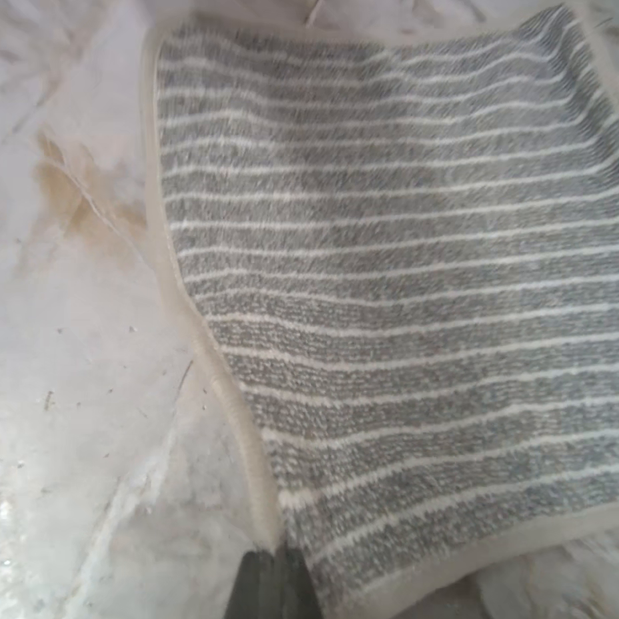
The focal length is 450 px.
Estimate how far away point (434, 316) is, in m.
0.17
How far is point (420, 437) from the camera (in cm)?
15.7
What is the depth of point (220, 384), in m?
0.15
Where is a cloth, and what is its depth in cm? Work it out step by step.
Pixel: (433, 278)
Opposite edges: (347, 42), (527, 550)
Size in pixels = sqrt((527 - 347)**2 + (550 - 42)**2) = 539 px
True size ~ 21.4 cm
Distance = focal length * true size / size in pixels = 450 * 21.4 / 539 = 17.9 cm
